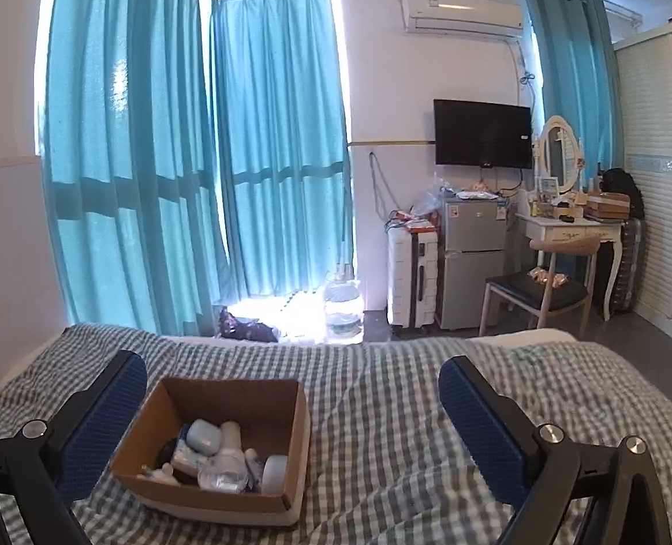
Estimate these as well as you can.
From the point at (x=148, y=519), how far is the pale blue rounded case at (x=202, y=437)? (Unit: inches) Best guess: 6.0 inches.
From the point at (x=32, y=121), how far is the point at (x=568, y=190)? (Unit: inches) Best guess: 115.0 inches.
From the point at (x=435, y=74), how far is the point at (x=189, y=37)? (Unit: inches) Best guess: 64.0 inches.
From the point at (x=156, y=322), how far is the point at (x=586, y=352)? (Unit: inches) Best guess: 66.3 inches.
Estimate depth: the pale blue rounded case at (x=202, y=437). (Unit: inches) Approximately 16.8 inches.
